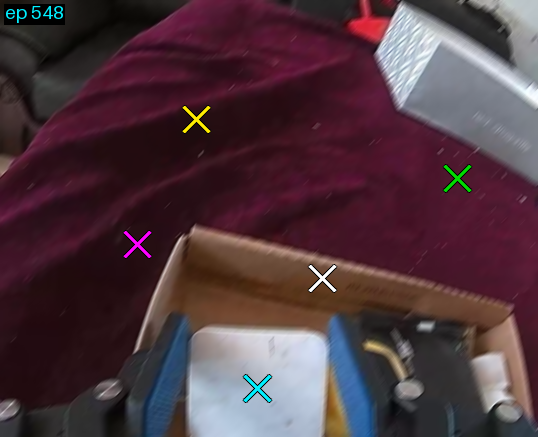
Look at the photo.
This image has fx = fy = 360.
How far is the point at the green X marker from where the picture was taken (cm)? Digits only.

32.2

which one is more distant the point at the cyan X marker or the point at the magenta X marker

point at the magenta X marker

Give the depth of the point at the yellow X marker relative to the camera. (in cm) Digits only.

22.7

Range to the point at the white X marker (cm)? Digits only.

16.1

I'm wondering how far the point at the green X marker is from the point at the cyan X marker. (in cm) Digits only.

30.4

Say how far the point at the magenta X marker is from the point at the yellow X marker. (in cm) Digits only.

10.1

